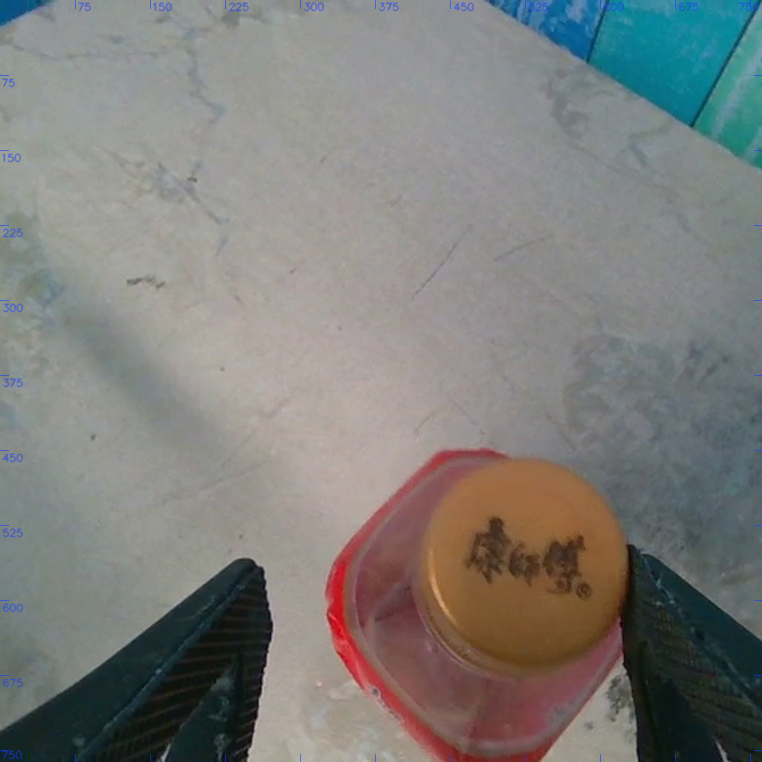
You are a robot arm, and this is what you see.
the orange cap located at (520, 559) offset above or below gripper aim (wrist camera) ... 0.4 inches up
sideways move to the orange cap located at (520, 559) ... 0.4 inches to the right
